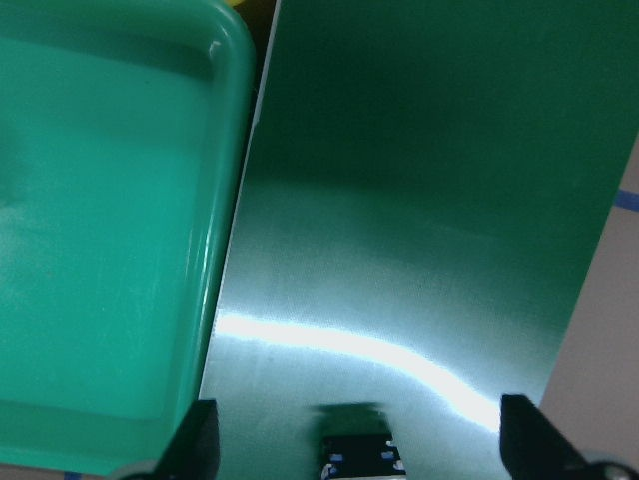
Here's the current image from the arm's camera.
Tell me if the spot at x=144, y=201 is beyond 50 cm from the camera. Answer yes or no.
No.
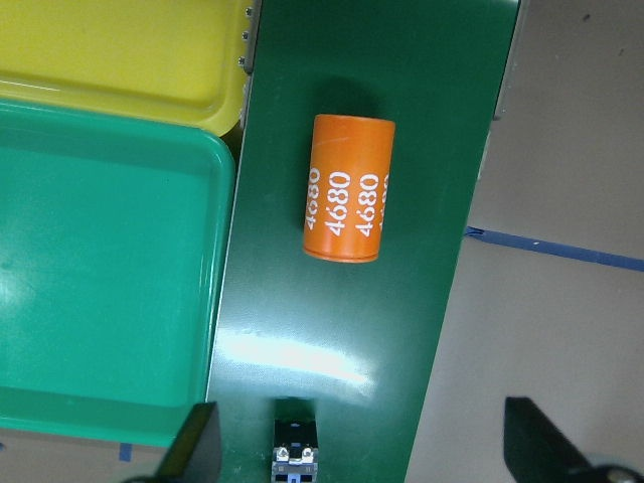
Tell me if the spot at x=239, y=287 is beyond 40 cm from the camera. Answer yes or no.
No.
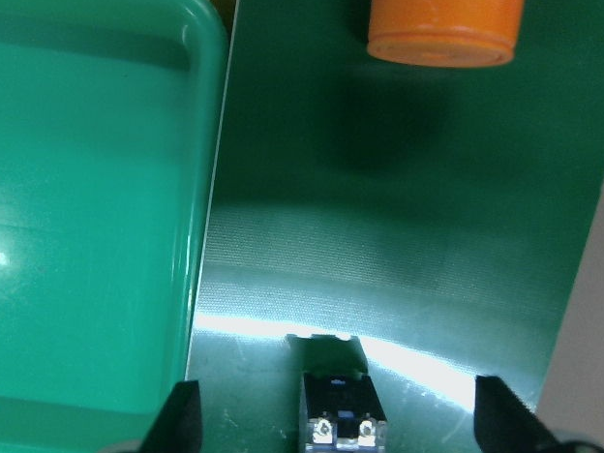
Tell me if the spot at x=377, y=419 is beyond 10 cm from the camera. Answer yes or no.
Yes.
